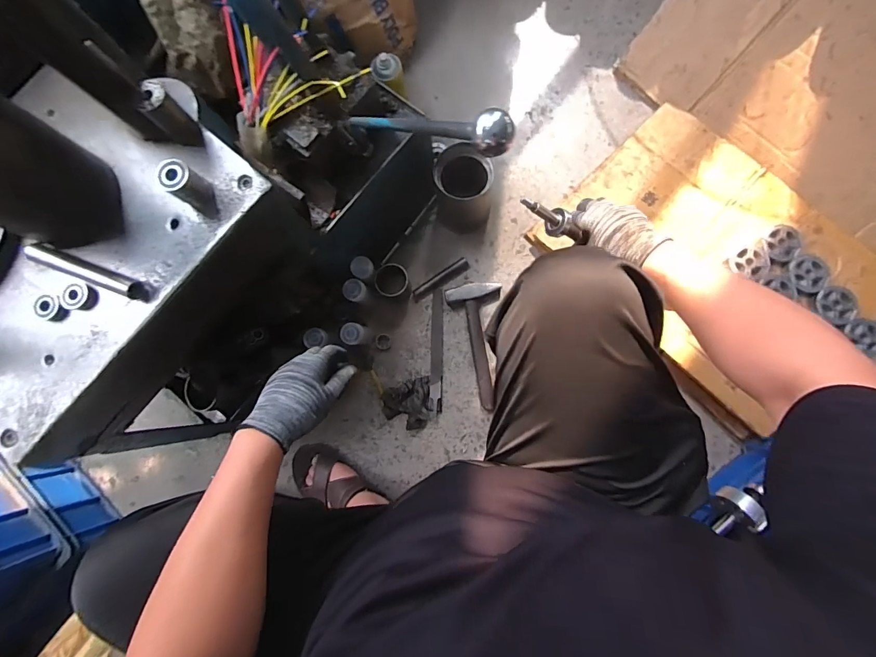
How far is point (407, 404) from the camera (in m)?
0.880
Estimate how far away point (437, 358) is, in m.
0.919
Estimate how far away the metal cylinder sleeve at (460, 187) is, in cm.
87.6
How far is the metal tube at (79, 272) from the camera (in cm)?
50.2
